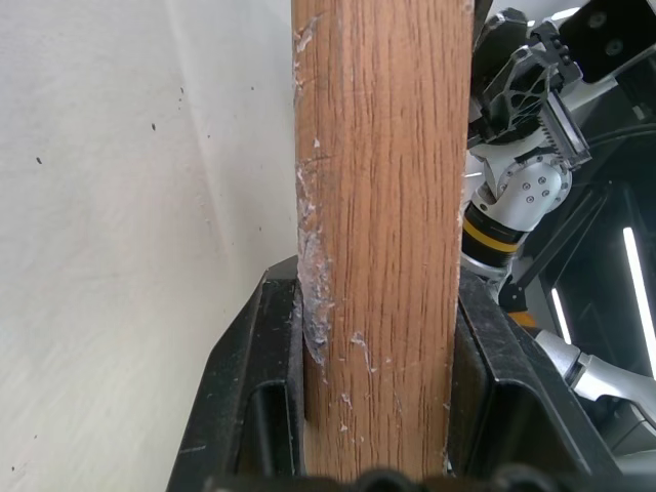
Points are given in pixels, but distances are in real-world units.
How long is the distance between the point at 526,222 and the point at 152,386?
290 millimetres

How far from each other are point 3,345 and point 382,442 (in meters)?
0.098

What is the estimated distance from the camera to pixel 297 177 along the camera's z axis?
0.068m

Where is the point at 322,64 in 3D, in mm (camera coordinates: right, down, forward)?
(-1, -28, 62)

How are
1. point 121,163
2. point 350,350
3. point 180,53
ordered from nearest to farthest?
point 350,350 < point 121,163 < point 180,53

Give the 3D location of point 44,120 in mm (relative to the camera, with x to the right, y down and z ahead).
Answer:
(-85, -38, 119)

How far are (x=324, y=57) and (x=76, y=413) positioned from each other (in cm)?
12.2

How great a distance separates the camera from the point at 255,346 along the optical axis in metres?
0.063

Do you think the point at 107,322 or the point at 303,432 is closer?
the point at 303,432

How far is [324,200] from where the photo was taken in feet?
0.208

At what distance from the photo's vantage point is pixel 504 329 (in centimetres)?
6.6

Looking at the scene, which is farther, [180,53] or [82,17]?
[180,53]

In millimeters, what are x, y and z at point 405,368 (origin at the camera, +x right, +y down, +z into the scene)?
(13, 20, 67)

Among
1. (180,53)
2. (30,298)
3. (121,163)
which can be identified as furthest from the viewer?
(180,53)

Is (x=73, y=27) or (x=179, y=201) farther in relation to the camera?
(x=179, y=201)

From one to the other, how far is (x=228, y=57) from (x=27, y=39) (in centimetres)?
14.4

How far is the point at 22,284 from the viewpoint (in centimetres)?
10.8

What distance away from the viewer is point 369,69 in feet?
0.198

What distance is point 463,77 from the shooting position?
2.46 inches

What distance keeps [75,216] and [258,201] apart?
137 mm

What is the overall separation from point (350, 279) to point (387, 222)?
11 millimetres

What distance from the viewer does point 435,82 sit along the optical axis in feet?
0.202

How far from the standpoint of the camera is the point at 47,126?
4.73 inches
